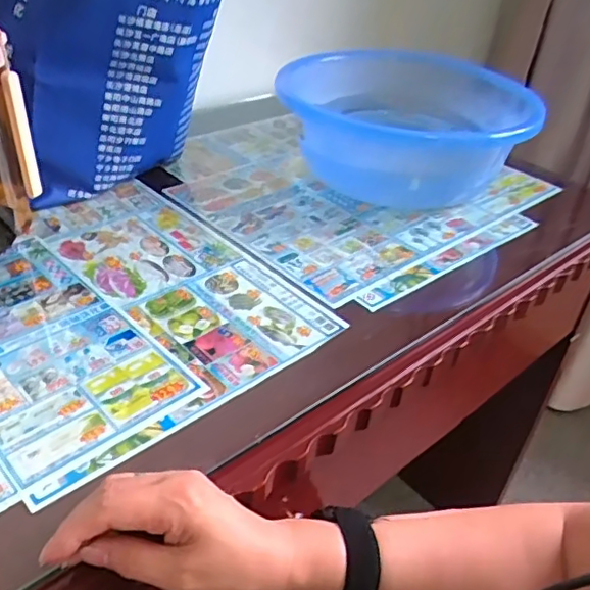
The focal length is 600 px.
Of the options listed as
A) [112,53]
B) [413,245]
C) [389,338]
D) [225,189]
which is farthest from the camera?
[225,189]

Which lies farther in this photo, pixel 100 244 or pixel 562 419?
pixel 562 419

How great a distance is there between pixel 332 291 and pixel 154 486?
299 millimetres

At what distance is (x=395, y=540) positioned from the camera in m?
0.373

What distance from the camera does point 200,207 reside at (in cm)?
69.4

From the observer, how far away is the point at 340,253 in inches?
25.02

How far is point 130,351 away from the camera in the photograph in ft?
1.620

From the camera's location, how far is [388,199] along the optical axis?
2.387 feet

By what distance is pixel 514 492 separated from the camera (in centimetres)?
140.1

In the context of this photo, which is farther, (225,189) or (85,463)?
(225,189)

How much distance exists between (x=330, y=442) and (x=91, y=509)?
0.190 meters

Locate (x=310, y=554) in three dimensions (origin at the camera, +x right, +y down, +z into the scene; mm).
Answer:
(9, 155, 356)

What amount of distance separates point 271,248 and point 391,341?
0.175m

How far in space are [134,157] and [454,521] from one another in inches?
20.01

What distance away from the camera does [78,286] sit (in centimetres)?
55.8

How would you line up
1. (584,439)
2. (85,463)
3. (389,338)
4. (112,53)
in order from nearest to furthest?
(85,463) → (389,338) → (112,53) → (584,439)

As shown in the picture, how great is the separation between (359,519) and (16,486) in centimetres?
22.3

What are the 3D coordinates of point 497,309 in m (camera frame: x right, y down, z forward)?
(0.202, 0.015, 0.595)

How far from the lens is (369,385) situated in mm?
487

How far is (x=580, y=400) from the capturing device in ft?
4.865

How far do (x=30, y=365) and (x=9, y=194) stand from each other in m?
0.224

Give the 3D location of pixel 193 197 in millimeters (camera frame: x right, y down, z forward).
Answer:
(-121, -116, 714)
